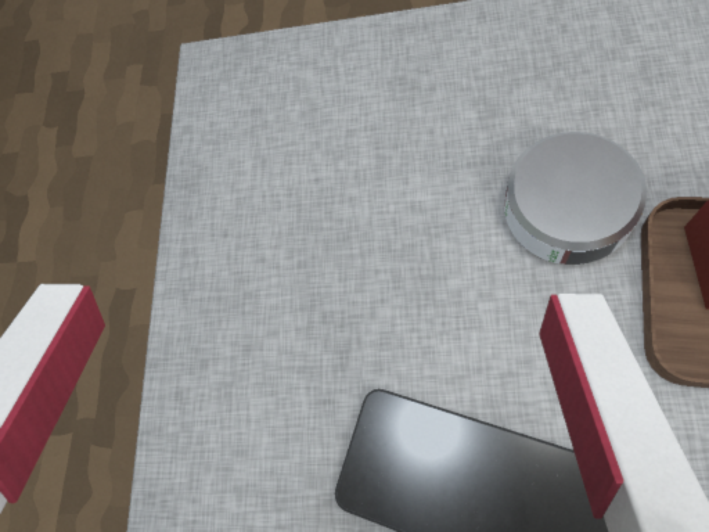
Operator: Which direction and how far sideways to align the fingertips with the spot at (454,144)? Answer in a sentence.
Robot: The lateral offset of the spot at (454,144) from the gripper fingertips is 75 millimeters to the right.
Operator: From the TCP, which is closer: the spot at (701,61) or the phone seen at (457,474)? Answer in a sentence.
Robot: The hand is nearer to either the spot at (701,61) or the phone seen at (457,474), and that one is the phone seen at (457,474).
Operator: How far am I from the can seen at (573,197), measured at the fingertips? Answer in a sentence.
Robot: Distance from the claw tips to the can seen at (573,197) is estimated at 285 millimeters.
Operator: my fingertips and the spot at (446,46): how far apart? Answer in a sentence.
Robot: The separation between the fingertips and the spot at (446,46) measures 394 millimeters.
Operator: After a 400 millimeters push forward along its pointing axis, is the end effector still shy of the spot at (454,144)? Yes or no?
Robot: No
